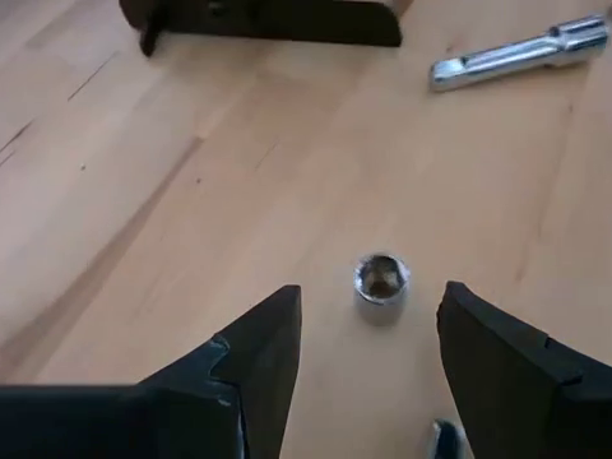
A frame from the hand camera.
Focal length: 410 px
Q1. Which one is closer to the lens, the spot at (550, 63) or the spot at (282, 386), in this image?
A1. The spot at (282, 386)

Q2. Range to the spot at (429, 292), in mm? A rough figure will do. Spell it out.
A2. One hundred twenty-eight millimetres

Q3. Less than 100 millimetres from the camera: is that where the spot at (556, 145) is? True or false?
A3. False

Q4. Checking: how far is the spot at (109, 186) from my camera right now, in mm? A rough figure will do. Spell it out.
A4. One hundred sixty-eight millimetres

